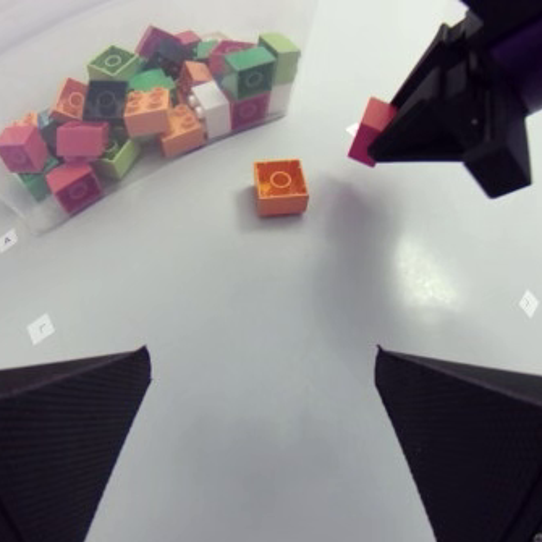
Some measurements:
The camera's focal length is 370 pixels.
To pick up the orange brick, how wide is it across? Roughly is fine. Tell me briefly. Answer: The orange brick measures 3cm across.
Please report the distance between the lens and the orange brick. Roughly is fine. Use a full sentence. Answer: Judging by eye, the orange brick is 24cm from the camera.
